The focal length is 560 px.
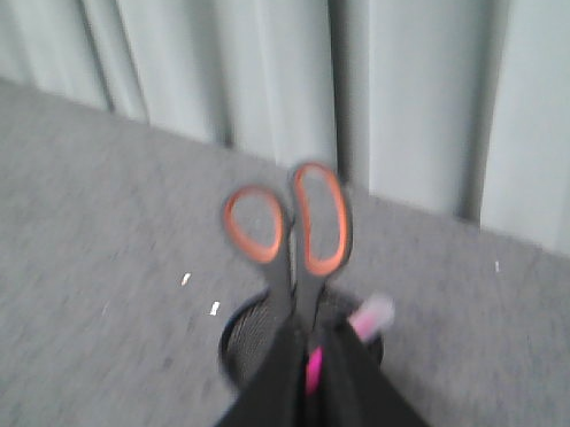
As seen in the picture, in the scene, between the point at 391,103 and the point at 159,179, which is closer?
the point at 391,103

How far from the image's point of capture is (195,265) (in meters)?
0.505

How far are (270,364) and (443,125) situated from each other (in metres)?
0.437

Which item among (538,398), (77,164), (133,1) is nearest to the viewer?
(538,398)

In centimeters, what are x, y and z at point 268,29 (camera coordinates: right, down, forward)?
(-1.5, -16.6, 51.1)

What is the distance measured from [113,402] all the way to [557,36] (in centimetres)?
40.2

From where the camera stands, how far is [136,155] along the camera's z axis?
66.4cm

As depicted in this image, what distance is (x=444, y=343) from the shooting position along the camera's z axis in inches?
16.35

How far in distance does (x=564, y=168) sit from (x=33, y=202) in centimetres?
50.7

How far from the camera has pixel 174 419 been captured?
1.261 ft

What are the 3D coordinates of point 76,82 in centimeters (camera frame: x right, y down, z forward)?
(-27.5, -17.4, 76.7)

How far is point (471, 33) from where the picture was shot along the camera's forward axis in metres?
0.447

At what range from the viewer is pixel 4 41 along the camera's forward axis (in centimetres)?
82.2

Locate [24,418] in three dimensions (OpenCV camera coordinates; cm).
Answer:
(-17.6, 13.9, 39.5)

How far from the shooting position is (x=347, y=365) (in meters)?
0.092

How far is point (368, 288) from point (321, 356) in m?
0.363

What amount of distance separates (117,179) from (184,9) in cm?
19.3

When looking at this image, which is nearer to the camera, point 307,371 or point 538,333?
point 307,371

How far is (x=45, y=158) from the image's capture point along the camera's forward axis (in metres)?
0.670

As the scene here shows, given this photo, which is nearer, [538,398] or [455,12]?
[538,398]

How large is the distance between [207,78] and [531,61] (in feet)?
1.143

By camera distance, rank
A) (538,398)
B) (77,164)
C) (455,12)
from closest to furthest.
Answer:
(538,398) → (455,12) → (77,164)

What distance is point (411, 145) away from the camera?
1.688 feet
